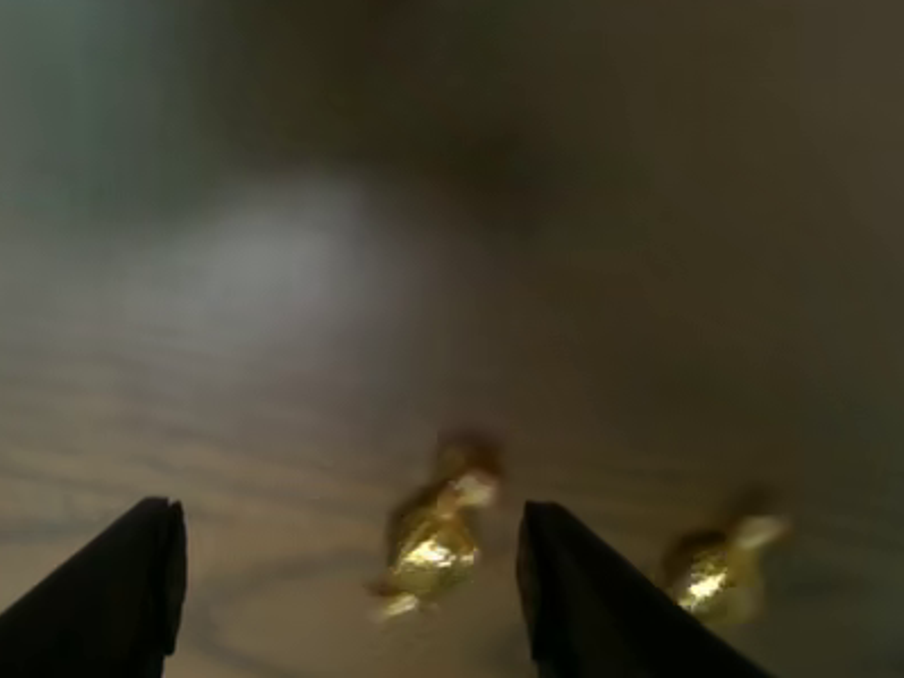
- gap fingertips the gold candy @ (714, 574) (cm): 14.8
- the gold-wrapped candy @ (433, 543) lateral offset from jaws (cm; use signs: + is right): +1.7
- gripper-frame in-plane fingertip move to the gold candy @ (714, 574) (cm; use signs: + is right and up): [+9.5, -9.2]
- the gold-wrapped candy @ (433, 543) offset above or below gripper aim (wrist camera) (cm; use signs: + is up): -7.4
